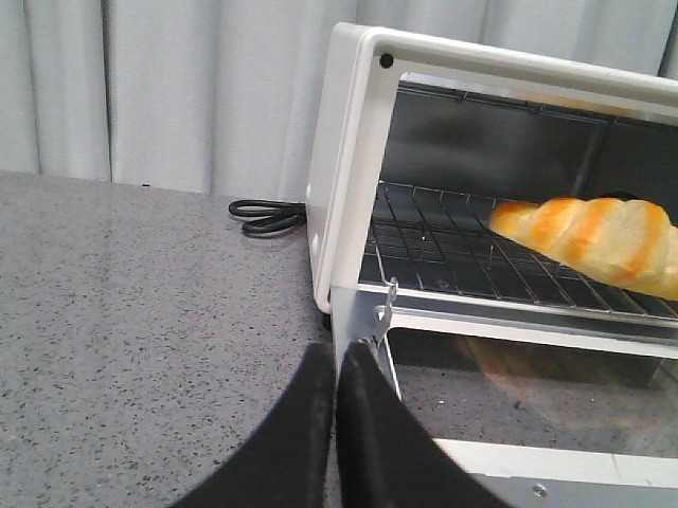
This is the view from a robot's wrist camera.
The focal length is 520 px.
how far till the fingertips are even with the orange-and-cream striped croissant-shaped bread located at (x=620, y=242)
20.6 centimetres.

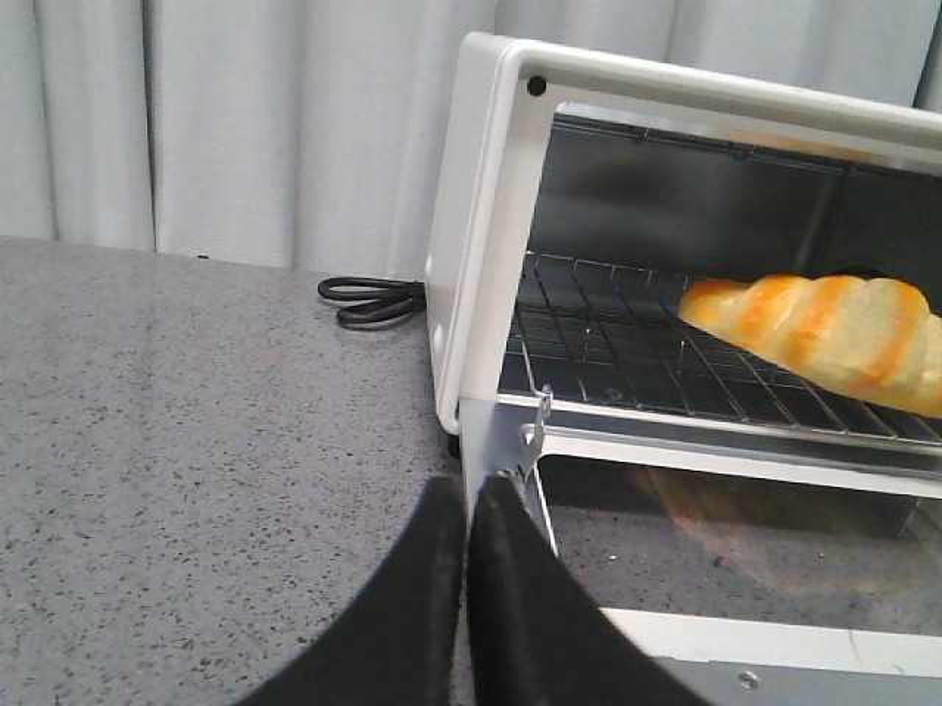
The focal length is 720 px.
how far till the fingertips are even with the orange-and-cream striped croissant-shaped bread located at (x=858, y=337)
20.7 centimetres.

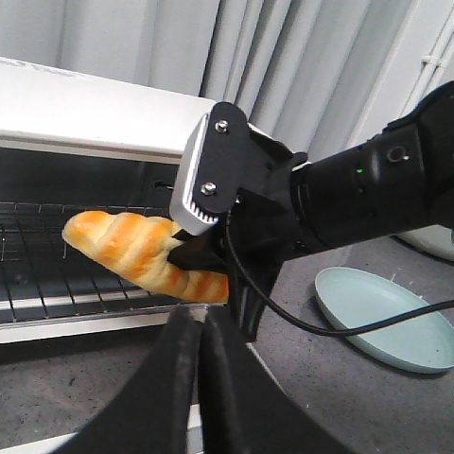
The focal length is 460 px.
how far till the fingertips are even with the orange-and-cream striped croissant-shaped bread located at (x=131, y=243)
23.2 centimetres.

